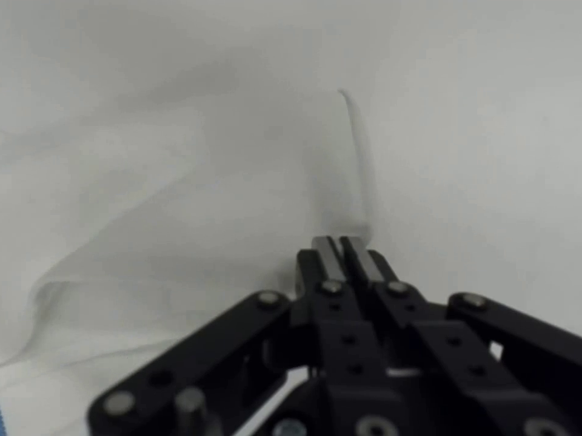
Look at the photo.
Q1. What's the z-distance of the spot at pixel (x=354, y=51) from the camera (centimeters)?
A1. About 25.5cm

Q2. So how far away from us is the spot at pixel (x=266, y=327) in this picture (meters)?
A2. About 0.109m

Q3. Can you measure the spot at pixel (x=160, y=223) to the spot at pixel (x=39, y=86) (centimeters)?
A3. About 8.9cm

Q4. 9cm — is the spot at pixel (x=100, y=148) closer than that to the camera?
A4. No

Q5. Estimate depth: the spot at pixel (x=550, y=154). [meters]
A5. About 0.325m

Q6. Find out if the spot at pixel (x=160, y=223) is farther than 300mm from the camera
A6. No

